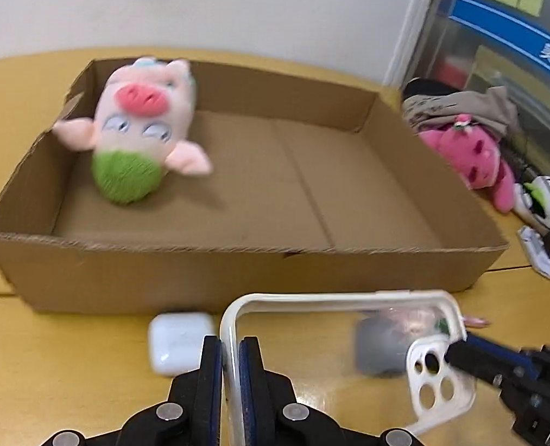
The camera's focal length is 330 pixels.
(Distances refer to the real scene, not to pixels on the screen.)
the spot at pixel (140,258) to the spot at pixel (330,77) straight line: 34.4 inches
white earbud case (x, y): (178,343)
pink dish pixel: Not in the image
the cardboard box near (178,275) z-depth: 7.1 inches
